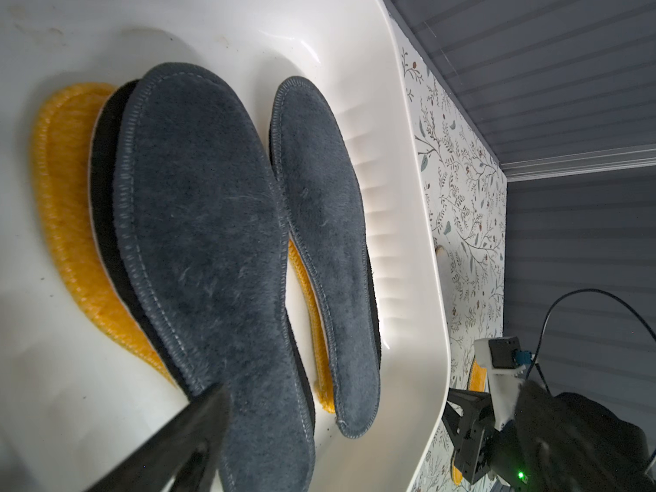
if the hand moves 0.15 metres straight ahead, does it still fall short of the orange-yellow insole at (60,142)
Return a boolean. false
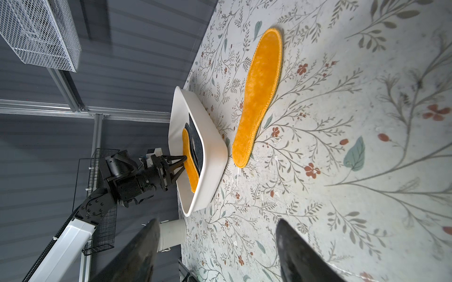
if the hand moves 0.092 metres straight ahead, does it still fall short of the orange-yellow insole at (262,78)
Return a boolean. true
